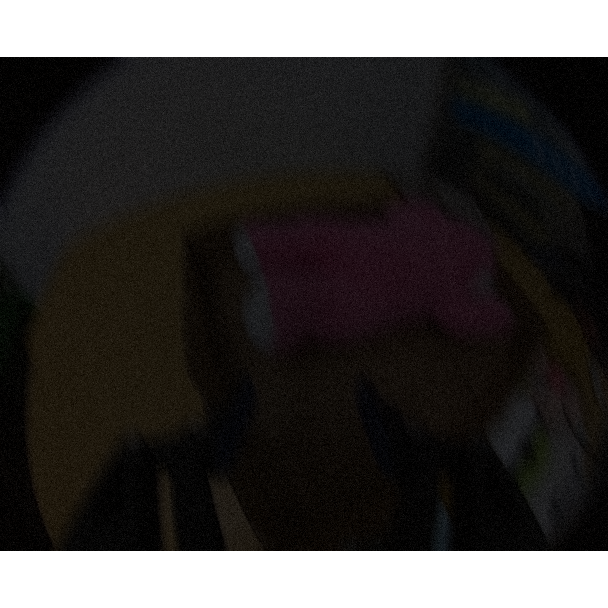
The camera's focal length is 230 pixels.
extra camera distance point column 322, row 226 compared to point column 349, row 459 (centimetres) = 4.9
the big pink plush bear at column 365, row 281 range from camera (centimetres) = 22.8
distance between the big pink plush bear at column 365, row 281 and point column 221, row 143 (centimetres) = 60.9
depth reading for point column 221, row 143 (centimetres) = 49.5
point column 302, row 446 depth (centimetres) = 20.2
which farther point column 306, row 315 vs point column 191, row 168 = point column 191, row 168
